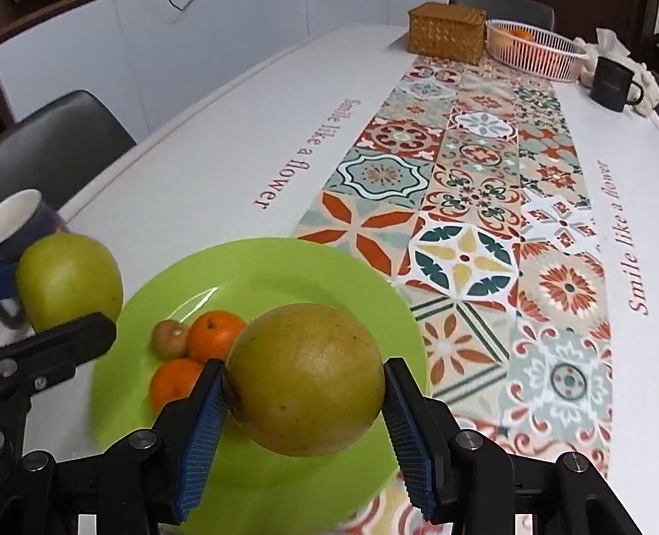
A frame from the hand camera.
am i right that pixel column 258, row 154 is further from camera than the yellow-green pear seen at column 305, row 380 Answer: yes
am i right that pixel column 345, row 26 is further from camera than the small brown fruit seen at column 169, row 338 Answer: yes
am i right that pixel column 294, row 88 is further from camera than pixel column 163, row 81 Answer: no
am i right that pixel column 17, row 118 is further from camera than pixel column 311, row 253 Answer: yes
